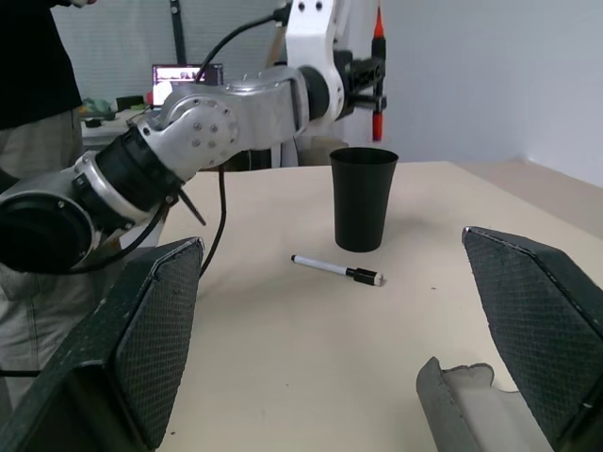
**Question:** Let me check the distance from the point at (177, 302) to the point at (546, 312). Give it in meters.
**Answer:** I'd say 0.07 meters.

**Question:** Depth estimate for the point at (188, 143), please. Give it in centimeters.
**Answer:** The camera is 27 centimeters from the point at (188, 143).

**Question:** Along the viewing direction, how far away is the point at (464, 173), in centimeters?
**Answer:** Close to 76 centimeters.

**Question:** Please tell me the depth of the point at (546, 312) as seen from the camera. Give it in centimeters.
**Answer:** 7 centimeters, roughly.

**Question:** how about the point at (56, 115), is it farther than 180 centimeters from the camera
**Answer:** no

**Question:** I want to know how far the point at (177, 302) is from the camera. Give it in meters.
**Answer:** It's roughly 0.08 meters from the lens.

